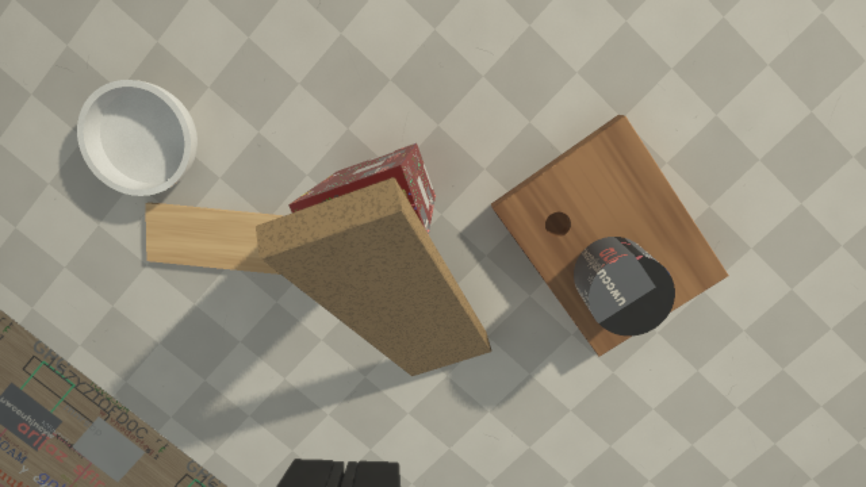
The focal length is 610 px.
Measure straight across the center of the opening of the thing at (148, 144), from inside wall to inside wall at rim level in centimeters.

5

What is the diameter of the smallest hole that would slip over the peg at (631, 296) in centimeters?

4

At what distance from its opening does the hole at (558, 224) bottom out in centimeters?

1

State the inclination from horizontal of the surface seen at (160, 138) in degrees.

0

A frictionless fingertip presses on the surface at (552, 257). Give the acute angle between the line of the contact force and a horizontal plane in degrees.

90

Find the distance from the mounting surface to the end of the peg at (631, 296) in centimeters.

4

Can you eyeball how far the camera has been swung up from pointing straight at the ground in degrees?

14

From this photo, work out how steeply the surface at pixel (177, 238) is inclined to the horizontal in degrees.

0

